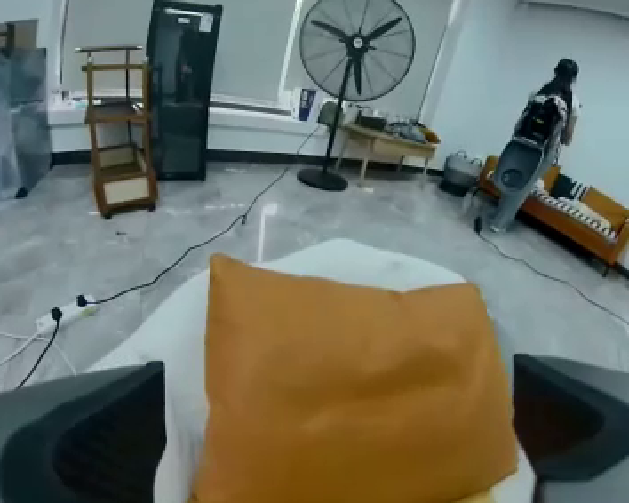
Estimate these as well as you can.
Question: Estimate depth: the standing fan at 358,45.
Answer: Roughly 4.8 feet.

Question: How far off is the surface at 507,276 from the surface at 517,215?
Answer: Estimated: 5.8 feet.

